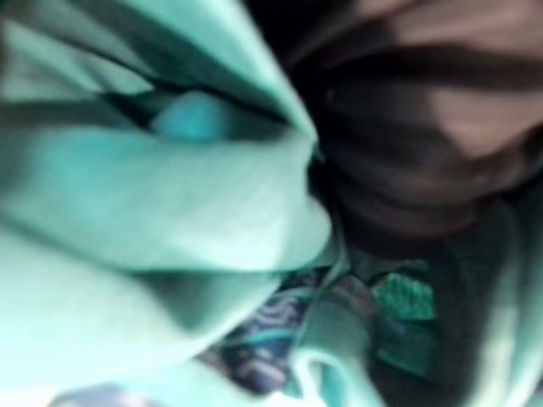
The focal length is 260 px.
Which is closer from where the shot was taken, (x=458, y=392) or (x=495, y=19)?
(x=495, y=19)

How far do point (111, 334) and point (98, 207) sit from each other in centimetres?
2.4

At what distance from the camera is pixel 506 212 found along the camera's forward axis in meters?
0.076

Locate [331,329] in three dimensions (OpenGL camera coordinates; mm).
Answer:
(15, -31, -75)

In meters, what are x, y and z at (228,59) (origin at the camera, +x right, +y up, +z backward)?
(-0.010, 0.031, -0.052)

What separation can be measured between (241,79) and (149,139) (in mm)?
23

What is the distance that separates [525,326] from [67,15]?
131 millimetres

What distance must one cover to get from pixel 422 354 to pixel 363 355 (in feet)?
0.114

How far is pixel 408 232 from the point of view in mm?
77

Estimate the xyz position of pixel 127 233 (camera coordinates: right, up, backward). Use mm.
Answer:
(-37, -3, -65)

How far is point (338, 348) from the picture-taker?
75 millimetres

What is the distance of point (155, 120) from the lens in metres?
0.061

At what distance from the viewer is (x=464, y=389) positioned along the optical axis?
74 mm

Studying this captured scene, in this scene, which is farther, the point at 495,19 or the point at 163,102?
the point at 163,102

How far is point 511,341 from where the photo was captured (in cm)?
6.9

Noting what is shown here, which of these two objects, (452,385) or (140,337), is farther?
(452,385)

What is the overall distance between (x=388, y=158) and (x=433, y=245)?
3.6cm

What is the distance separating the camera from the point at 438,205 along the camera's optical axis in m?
0.071

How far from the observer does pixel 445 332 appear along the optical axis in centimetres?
8.2

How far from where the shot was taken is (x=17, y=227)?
1.72 inches

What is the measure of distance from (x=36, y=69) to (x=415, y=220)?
0.096 m
